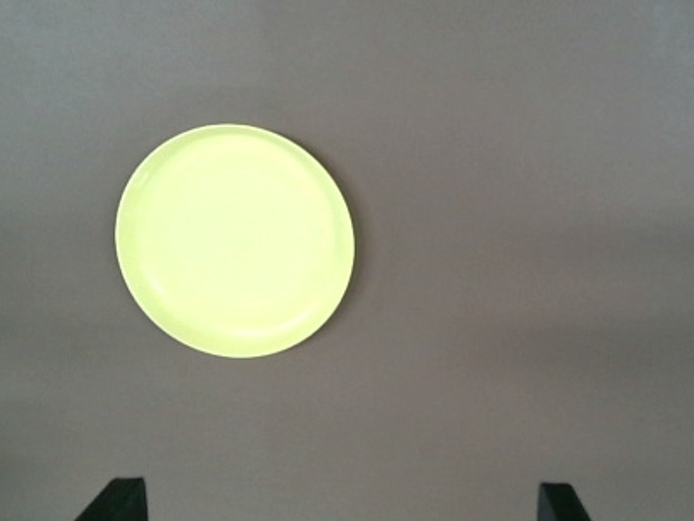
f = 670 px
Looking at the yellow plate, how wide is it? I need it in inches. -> It measures about 7.3 in.
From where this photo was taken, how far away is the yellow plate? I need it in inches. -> Roughly 20.7 in from the viewpoint.
